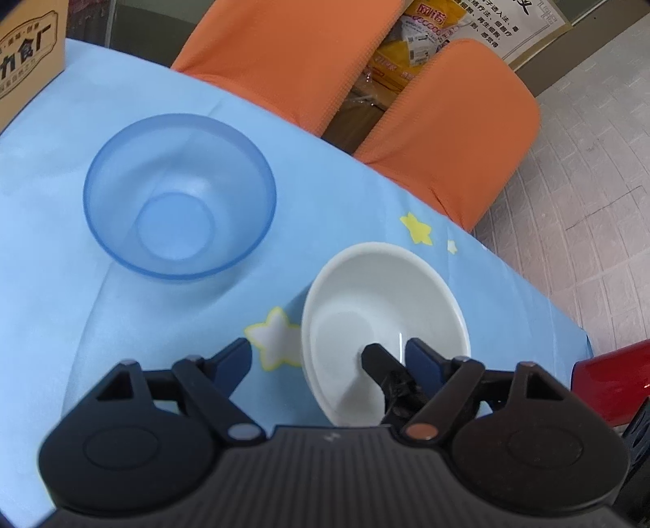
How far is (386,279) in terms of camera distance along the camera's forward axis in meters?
0.181

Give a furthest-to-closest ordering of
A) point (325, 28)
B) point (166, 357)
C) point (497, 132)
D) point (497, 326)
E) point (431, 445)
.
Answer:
point (497, 132), point (325, 28), point (497, 326), point (166, 357), point (431, 445)

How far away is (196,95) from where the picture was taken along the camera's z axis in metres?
0.198

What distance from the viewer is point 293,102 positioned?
1.798 feet

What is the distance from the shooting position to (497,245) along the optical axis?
0.807 metres

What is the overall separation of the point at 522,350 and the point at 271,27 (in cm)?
68.9

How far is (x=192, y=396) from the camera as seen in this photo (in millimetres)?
71

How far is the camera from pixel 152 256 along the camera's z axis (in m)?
0.144

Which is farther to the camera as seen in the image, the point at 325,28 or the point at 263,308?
the point at 325,28

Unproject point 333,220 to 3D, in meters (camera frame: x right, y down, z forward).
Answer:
(-0.001, -0.036, 0.220)

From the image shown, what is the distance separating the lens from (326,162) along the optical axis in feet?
0.787

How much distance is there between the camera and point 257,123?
0.715ft

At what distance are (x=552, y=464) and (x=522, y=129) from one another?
0.790 meters

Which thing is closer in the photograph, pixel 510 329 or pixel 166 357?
pixel 166 357

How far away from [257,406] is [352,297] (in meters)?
0.085

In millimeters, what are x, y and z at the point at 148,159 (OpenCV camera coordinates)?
(-108, -65, 143)

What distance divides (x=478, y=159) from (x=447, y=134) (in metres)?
0.105

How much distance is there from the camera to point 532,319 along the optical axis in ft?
1.099

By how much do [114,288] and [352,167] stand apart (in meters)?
0.208

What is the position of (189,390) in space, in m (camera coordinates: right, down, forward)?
(-0.041, 0.034, 0.074)

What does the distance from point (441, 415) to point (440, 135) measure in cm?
68.3

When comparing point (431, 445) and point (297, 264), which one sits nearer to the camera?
point (431, 445)

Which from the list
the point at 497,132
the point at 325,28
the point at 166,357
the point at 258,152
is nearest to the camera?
the point at 166,357
